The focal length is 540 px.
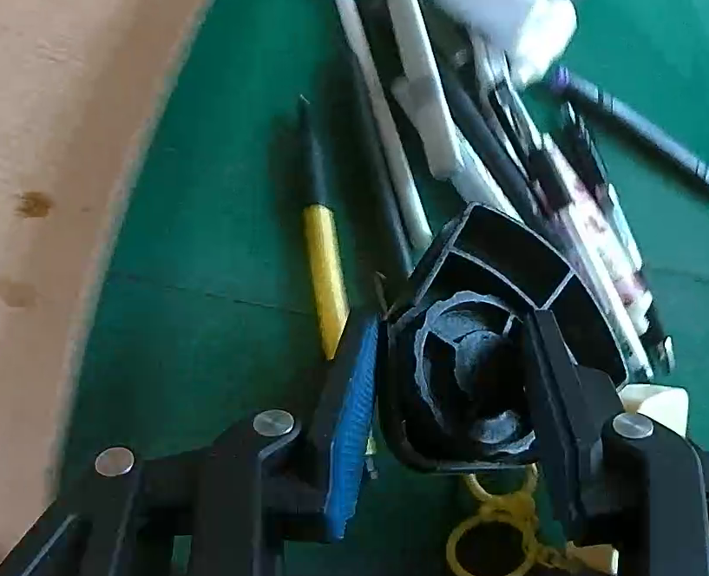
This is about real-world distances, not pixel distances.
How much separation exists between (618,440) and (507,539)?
120 millimetres

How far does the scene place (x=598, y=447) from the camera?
0.247ft

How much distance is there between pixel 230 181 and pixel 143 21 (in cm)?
7.6

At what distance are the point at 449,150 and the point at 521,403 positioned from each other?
11.2 cm

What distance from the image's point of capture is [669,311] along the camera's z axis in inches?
9.27

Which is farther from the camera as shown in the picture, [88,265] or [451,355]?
[88,265]

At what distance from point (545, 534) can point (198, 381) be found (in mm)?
133

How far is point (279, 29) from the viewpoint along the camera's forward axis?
20.7 cm

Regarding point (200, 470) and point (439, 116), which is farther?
point (439, 116)

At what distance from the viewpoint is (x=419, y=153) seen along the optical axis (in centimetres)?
21.2

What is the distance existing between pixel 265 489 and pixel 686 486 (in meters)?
0.06

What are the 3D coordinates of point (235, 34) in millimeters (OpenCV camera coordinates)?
(-52, -101, 199)

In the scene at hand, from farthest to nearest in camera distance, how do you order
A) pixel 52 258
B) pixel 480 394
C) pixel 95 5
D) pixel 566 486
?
1. pixel 95 5
2. pixel 52 258
3. pixel 480 394
4. pixel 566 486

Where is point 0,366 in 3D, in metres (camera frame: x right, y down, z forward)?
(-0.102, 0.026, 0.128)

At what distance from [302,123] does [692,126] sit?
0.27 m

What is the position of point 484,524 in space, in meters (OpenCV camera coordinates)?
(0.042, 0.085, 0.172)

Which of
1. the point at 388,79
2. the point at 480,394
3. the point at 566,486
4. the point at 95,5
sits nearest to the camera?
the point at 566,486

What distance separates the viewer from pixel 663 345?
22.5 centimetres

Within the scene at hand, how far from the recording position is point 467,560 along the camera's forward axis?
166mm

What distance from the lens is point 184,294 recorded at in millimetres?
165

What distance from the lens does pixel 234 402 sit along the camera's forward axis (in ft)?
0.53

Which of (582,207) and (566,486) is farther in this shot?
(582,207)

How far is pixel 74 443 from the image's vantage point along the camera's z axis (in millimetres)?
140
